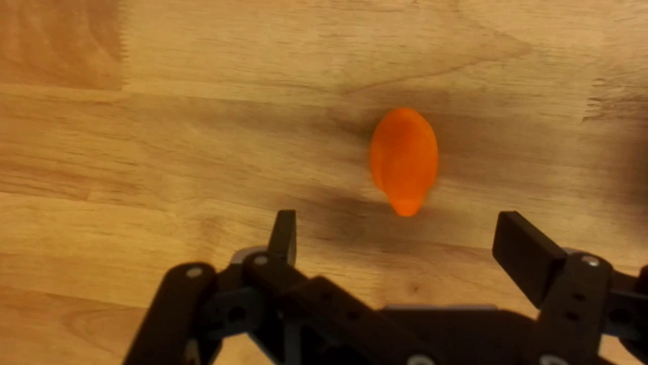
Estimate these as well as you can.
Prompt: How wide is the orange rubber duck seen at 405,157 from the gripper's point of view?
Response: Around 3.4 centimetres.

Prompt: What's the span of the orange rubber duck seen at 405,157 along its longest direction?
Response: Around 5.6 centimetres.

